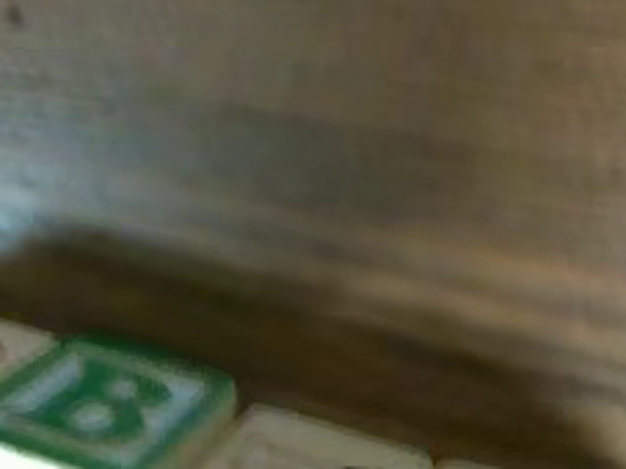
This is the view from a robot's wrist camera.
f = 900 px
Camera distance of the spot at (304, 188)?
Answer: 0.124m
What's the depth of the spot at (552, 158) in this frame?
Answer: 0.111m
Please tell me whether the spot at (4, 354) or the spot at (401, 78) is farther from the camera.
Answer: The spot at (4, 354)
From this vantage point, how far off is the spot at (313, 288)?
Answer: 0.128m
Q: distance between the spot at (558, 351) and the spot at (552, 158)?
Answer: 0.026m
